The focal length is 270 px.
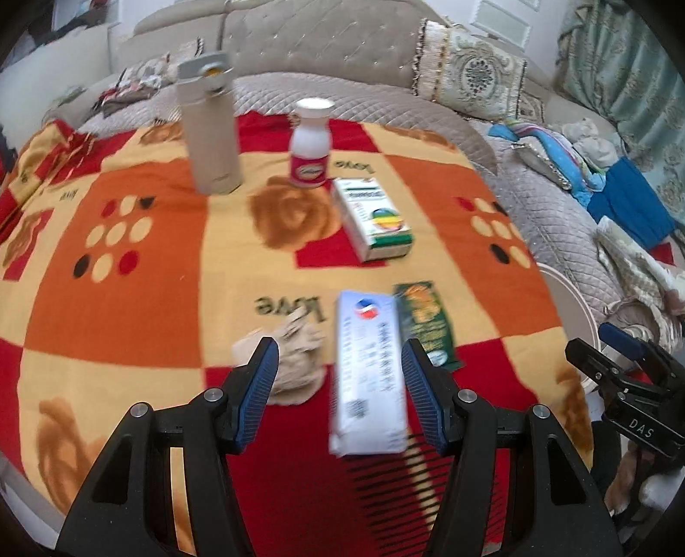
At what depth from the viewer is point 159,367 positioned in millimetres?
167

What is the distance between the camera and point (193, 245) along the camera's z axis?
0.241 metres

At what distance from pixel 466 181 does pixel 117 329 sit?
20.72 inches

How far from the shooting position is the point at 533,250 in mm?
827

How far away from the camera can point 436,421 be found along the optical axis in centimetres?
7.0

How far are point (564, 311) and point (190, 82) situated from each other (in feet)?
2.396

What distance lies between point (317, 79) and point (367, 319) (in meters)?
1.320

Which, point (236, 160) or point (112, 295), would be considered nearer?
point (112, 295)

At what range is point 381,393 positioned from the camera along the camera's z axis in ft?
0.554

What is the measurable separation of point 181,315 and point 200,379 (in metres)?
0.061

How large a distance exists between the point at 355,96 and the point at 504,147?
0.757m

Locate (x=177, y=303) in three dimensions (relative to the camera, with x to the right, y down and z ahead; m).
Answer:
(-0.146, 0.022, 0.203)

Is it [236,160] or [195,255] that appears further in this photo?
[236,160]

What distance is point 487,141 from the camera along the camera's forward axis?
43.31 inches

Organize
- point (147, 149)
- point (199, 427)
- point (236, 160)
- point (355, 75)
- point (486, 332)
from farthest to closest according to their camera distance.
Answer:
point (355, 75)
point (147, 149)
point (236, 160)
point (486, 332)
point (199, 427)

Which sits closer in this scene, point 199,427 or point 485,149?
point 199,427

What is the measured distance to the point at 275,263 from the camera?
244 mm

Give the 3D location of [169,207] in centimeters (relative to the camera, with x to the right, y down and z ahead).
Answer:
(-21.0, -8.6, 26.6)

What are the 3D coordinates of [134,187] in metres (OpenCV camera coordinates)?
(-0.302, -0.133, 0.282)

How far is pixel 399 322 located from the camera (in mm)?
205

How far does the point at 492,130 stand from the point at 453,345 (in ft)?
4.808

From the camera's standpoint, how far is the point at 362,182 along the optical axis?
0.957 feet

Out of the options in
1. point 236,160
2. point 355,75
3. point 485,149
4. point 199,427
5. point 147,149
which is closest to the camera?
point 199,427
